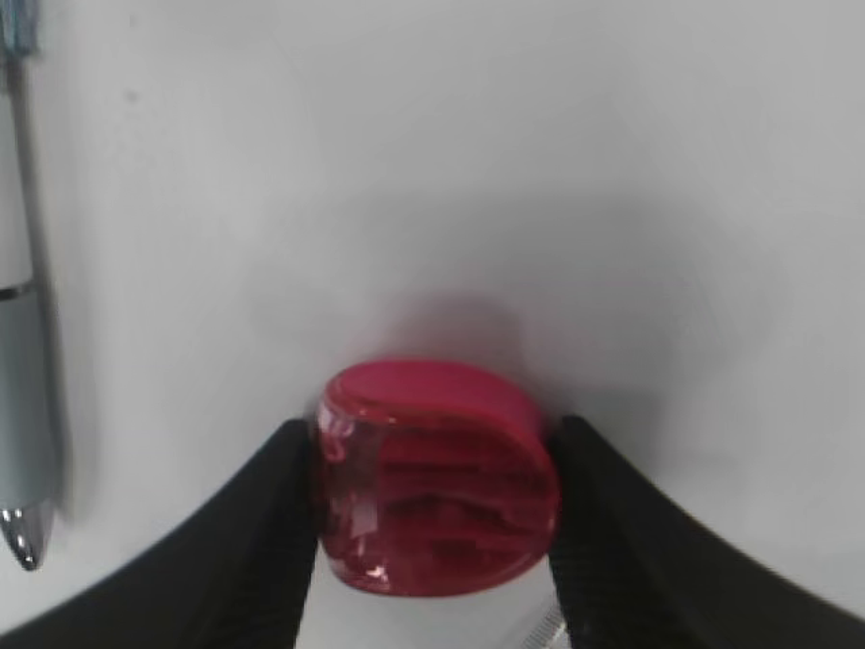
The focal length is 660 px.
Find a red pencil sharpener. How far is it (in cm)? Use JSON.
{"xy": [439, 483], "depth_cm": 10.2}
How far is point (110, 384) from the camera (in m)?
0.12
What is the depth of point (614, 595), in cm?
8.3
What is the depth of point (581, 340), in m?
0.12
